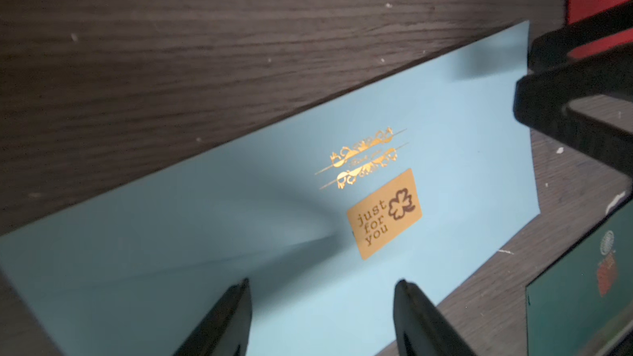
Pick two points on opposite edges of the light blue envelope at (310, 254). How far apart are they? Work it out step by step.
True size ~ 21.9 cm
Edges: (65, 355), (532, 163)
Size in pixels = sqrt((532 - 65)**2 + (355 - 163)**2) = 505 px
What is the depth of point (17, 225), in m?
0.067
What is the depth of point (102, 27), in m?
0.068
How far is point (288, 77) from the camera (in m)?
0.090
